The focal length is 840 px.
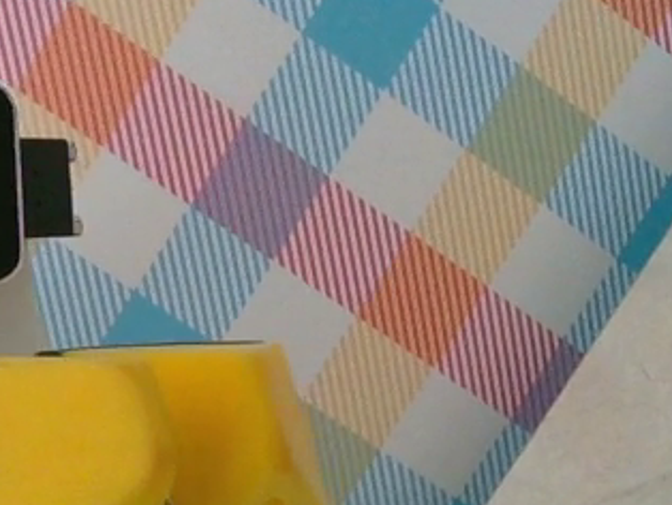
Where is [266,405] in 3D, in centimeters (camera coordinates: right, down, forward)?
(-0.8, 1.8, 9.9)

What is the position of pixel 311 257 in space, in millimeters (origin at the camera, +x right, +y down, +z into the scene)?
(-23, 6, 748)

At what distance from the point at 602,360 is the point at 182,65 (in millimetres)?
419

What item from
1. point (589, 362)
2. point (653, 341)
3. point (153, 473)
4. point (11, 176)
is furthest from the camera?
point (589, 362)

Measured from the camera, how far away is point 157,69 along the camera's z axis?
2.359 ft

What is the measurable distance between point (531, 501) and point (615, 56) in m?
0.41

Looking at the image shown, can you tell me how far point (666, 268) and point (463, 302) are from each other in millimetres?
163

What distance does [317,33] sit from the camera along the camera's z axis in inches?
29.68

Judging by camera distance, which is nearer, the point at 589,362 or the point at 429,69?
the point at 589,362

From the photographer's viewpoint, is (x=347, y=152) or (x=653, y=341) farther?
(x=347, y=152)

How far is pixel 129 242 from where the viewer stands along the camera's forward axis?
709 mm

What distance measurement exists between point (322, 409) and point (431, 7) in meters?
0.36

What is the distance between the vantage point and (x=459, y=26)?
0.79 metres

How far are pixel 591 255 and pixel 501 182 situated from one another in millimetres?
108

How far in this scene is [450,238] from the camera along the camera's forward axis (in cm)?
78.1

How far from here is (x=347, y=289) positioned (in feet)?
2.48

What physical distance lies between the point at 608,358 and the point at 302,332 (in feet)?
0.81

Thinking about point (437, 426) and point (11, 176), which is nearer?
point (11, 176)

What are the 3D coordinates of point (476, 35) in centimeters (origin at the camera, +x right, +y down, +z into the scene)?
(11.8, -18.6, 79.0)

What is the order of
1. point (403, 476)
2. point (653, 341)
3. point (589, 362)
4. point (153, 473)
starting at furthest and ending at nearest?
point (403, 476) → point (589, 362) → point (653, 341) → point (153, 473)

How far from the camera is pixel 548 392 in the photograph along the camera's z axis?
802 mm

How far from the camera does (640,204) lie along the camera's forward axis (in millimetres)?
828

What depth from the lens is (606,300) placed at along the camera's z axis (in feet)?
2.68
